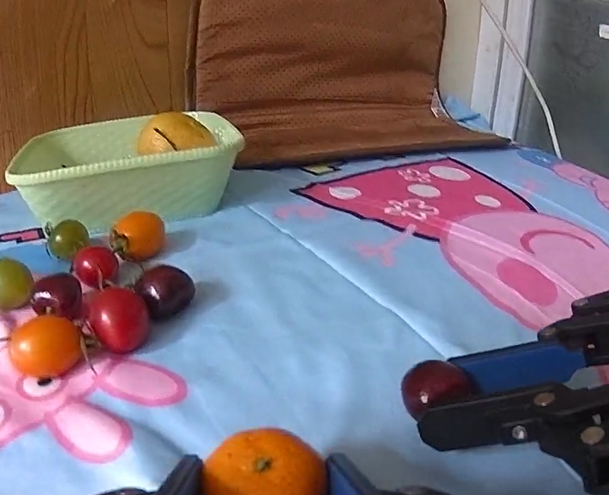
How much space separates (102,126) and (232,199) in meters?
0.17

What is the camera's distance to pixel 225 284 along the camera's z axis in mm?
292

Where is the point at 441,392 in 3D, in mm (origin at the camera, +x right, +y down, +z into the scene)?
(50, 51, 181)

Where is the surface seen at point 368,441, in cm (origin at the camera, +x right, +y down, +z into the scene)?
(2.6, 7.5, 19.6)

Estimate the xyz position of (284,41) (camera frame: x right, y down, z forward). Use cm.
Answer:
(-2.0, -24.3, 58.4)

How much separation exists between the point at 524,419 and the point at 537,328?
0.14 meters

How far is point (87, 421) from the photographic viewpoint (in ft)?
0.63

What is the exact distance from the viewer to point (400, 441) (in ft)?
0.64

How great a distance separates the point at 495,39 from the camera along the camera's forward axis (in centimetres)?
74.7

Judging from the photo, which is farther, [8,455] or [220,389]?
[220,389]

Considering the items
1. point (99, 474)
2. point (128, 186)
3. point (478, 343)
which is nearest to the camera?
point (99, 474)

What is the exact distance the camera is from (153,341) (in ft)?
0.79

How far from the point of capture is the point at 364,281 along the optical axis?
30.0 cm

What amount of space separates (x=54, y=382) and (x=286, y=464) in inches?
5.34

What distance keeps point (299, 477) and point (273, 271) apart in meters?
0.18

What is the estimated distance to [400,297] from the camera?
28.9 centimetres

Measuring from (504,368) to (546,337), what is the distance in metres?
0.02

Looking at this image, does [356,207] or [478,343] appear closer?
[478,343]

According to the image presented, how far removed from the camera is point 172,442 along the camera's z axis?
18.7cm

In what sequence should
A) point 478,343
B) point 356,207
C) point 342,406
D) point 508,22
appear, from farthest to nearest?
point 508,22 → point 356,207 → point 478,343 → point 342,406

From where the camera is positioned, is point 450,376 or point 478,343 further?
point 478,343

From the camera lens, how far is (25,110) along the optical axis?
0.48 m

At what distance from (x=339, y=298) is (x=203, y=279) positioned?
7.7 cm
